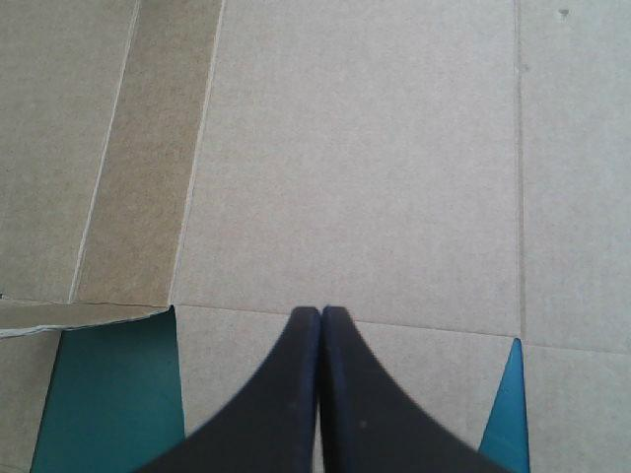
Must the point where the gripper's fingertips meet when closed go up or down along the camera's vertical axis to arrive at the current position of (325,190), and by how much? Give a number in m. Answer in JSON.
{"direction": "up", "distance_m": 0.046}

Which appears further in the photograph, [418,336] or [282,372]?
[418,336]

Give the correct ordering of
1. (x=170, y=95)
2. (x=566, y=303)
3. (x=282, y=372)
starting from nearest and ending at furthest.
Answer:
(x=282, y=372) < (x=566, y=303) < (x=170, y=95)

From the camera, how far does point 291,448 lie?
6.4 centimetres

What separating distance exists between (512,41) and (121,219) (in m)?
0.271

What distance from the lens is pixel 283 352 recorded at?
0.094m

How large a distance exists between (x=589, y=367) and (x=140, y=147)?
11.87 inches

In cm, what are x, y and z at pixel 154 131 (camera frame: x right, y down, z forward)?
(-11.4, -5.8, 34.8)

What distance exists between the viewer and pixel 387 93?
0.301 m

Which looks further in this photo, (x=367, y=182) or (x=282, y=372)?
(x=367, y=182)

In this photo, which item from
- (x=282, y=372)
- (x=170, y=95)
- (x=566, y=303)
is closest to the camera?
(x=282, y=372)

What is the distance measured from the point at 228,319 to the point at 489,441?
0.151m

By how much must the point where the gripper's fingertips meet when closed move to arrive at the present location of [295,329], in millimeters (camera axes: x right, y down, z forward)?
(-5, -7, -18)

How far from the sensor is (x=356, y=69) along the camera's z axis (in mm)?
312

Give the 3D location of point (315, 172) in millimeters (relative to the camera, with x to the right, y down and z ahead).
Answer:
(1, -25, 299)

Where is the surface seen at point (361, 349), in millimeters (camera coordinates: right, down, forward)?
(9, 27, 96)

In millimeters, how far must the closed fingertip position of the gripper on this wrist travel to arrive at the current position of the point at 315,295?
154

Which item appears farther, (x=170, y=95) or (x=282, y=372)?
(x=170, y=95)

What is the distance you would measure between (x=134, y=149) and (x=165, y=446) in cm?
19.6

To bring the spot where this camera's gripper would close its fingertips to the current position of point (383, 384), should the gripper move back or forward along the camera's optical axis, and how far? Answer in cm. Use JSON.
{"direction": "back", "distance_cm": 3.8}

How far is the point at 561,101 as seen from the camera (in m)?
0.267

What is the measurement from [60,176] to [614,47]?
14.47 inches

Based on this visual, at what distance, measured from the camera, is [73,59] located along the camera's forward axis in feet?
1.290

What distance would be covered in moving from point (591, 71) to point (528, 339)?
5.84 inches

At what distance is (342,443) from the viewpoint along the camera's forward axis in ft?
0.218

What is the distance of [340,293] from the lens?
0.890 ft

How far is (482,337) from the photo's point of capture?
24.4 cm
